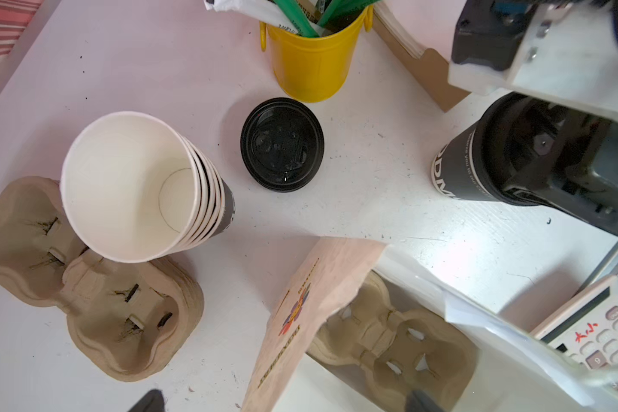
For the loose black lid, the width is 9.4 cm.
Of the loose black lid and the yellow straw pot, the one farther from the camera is the loose black lid.
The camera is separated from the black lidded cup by 26.5 cm.
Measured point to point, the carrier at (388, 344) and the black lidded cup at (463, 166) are 19.2 cm apart.
